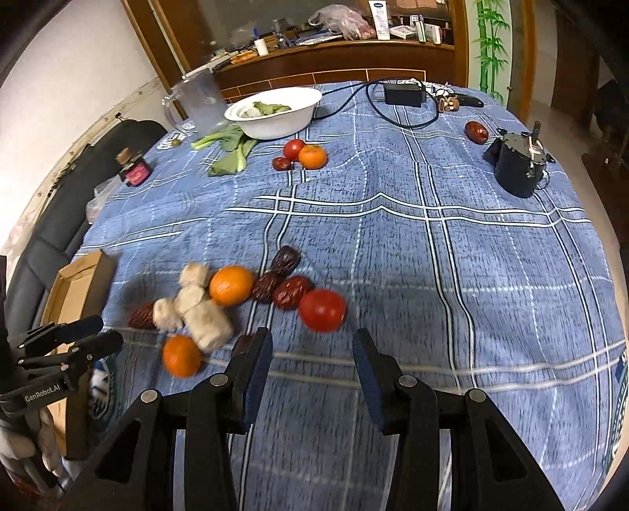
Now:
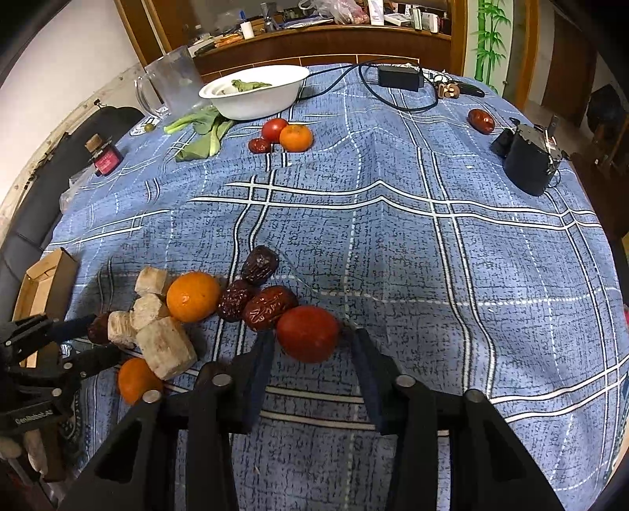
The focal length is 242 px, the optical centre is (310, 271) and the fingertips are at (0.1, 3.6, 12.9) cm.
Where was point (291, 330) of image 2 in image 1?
[309, 305]
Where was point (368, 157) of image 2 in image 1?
[372, 173]
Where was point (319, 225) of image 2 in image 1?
[332, 229]
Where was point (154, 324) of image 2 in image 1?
[201, 305]
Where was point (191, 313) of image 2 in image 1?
[231, 296]
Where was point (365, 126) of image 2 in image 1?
[370, 146]
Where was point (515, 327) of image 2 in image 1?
[496, 309]
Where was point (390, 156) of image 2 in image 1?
[390, 171]
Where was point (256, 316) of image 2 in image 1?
[283, 298]
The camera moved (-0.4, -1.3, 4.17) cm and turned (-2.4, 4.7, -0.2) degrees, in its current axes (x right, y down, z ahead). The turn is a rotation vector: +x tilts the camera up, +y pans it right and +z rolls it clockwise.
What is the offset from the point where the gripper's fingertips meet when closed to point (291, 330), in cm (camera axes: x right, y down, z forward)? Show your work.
Same point in image 1: (309, 305)
Lens distortion: small
With the camera's turn undone = (309, 305) rotated by (2.4, -4.7, 0.2) degrees = (289, 295)
Shift in y = 295 - 330 = -35 px
Pixels from centre = 295 - 271 = 24 px
Depth = (focal length × move down - pixels from centre × move ahead) / shift = (242 × (-1.3) - 24 × 4.17) / (-35) = (-314.6 - 100.08) / (-35) = -414.68 / (-35) = 11.8 cm
Right of the camera = (x - centre x) × depth / focal length = (291 - 310) × 11.8 / 242 = -0.9 cm
Down from the camera = (y - centre y) × depth / focal length = (330 - 271) × 11.8 / 242 = 2.9 cm
From the fingertips = (right, down, depth) - fingertips = (-0.9, 2.9, 11.8) - (0.1, 3.6, 12.9) = (-1.0, -0.7, -1.1) cm
Between the fingers? yes
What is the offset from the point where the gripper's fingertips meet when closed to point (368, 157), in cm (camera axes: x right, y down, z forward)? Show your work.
Same point in image 1: (372, 173)
Lens distortion: noticeable, but triangulation still works here
With the camera's turn undone = (372, 173) rotated by (2.4, -4.7, 0.2) degrees = (353, 163)
Shift in x = 353 - 368 = -15 px
Pixels from centre = 353 - 310 = 43 px
Depth = (focal length × move right - pixels from centre × move ahead) / shift = (242 × (-0.4) - 43 × 4.17) / (-15) = (-96.8 - 179.31) / (-15) = -276.11 / (-15) = 18.4 cm
Right of the camera ≈ 4.9 cm
Down from the camera ≈ -9.6 cm
From the fingertips = (right, down, depth) - fingertips = (4.9, -9.6, 18.4) - (0.1, 3.6, 12.9) = (4.8, -13.2, 5.5) cm
Between the fingers? no
